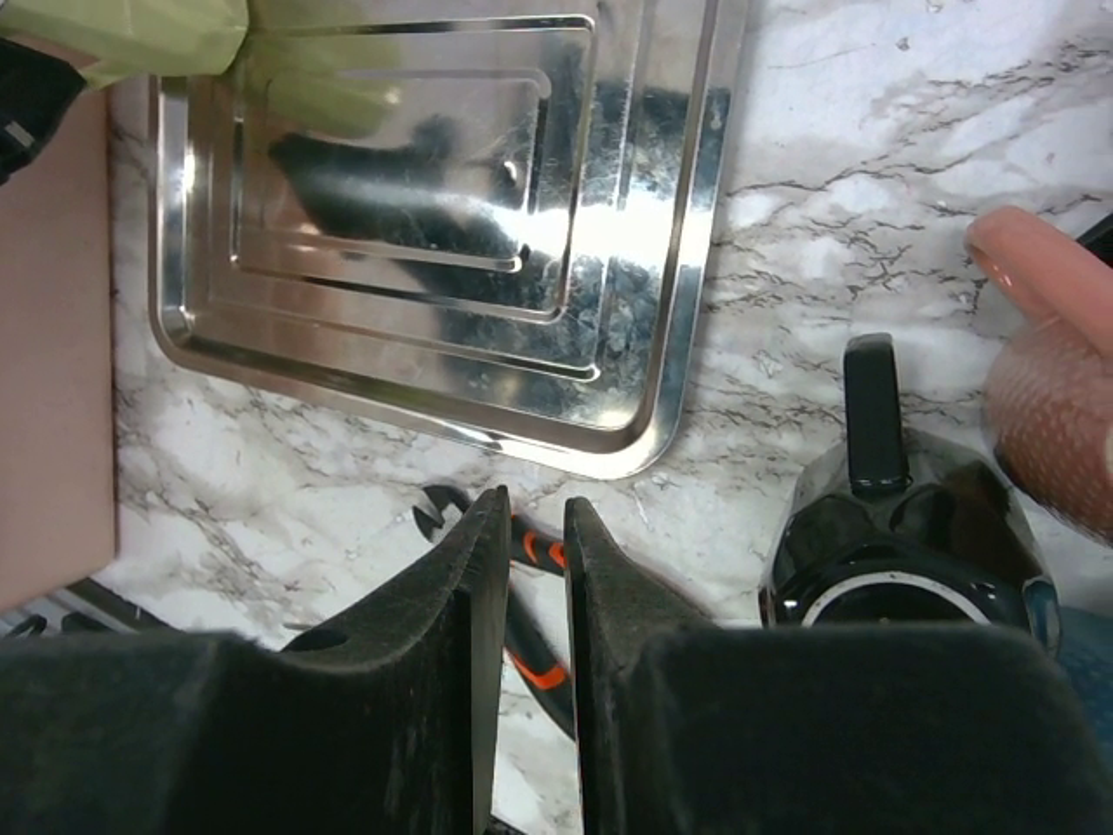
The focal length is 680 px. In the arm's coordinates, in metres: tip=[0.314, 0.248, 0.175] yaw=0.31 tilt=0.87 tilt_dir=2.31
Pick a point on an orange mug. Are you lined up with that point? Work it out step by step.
Orange mug: at (1049, 387)
Spot straight below the gripper: (717, 433)
Error right in the picture ≈ 0.107 m
Error up in the picture ≈ 0.025 m
Picture right, in the arm's axes = (cos(yaw), sin(yaw)) = (cos(0.31), sin(0.31)) = (0.952, 0.305)
Picture up, in the arm's axes = (-sin(yaw), cos(yaw)) = (-0.305, 0.952)
Move = error right × picture right + error up × picture up = 0.107 × (0.952, 0.305) + 0.025 × (-0.305, 0.952) = (0.094, 0.056) m
New position = tip + move = (0.314, 0.248) + (0.094, 0.056) = (0.408, 0.304) m
Length of the move = √(0.094² + 0.056²) = 0.109 m
Lined up (within 0.02 m)? 0.109 ≥ 0.02, so no
